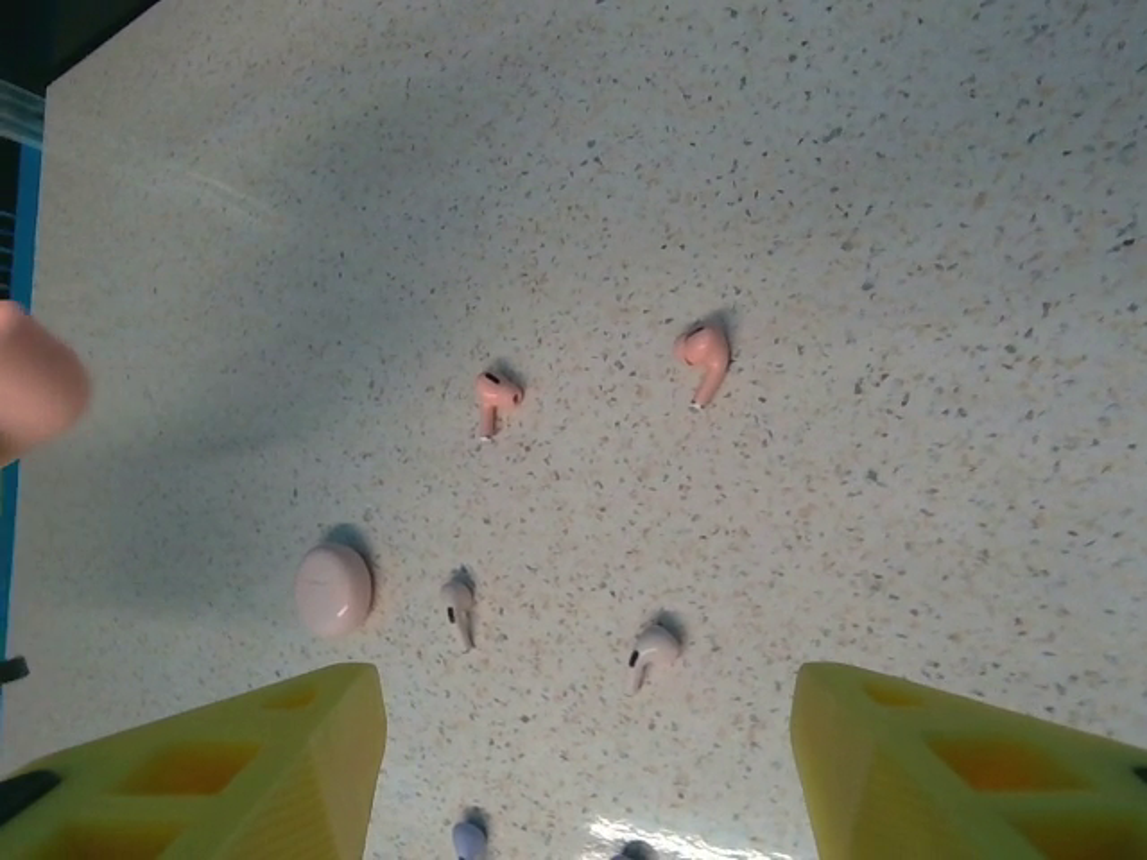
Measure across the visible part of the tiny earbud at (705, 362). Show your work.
Physical size ≈ 2.7 cm
Edge pixels: (695, 326), (714, 393)
Apparent size = sqrt((714 - 695)^2 + (393 - 326)^2) = 70 px
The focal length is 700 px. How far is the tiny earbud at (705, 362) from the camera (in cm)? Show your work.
Distance = focal length * physical size / apparent size = 700 * 2.7 / 70 = 27.0 cm
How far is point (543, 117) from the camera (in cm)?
33.7
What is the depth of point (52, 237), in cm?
62.8
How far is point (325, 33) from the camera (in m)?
0.437
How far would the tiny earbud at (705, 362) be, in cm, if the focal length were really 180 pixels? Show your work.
Distance = focal length * physical size / apparent size = 180 * 2.7 / 70 = 6.9 cm
